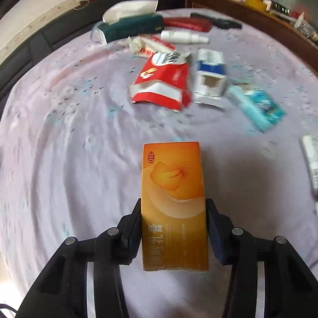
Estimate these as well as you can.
Prompt: Determine the physical width of the long orange cardboard box at pixel (x=174, y=196).
A: 9 centimetres
B: 4 centimetres
C: 18 centimetres
D: 38 centimetres
Response: B

